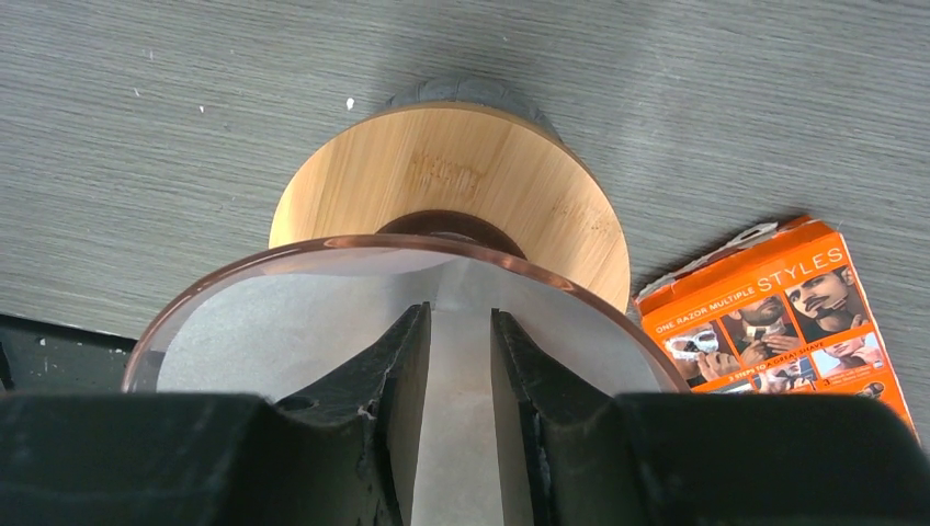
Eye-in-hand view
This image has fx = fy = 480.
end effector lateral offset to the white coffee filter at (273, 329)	Left 0.05 m.
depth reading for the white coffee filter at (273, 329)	0.12 m.
